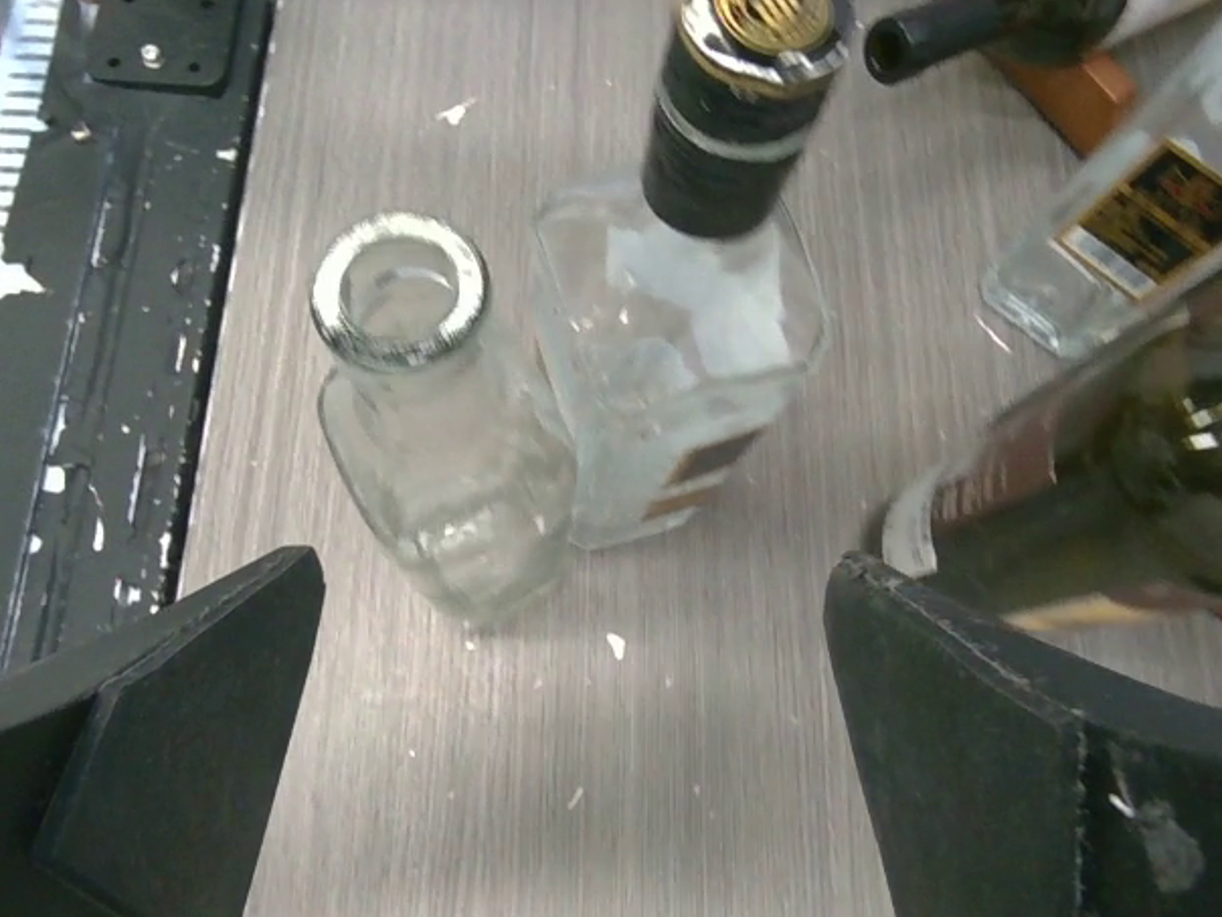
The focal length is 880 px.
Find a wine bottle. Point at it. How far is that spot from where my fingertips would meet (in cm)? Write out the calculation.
Where the fingertips would meet: at (564, 570), depth ≈ 14.9 cm
Wine bottle: at (1196, 478), depth ≈ 20.7 cm
Forward = object depth - fingertip depth = 20.7 - 14.9 = 5.8 cm
Right of the fingertips ≈ 15.0 cm
Down from the fingertips ≈ -1.5 cm
Distance = √(forward² + right² + down²) = √(5.8² + 15.0² + (-1.5)²) = 16.2 cm
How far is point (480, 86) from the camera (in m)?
0.46
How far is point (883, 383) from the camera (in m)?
0.42
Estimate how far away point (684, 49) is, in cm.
13.8
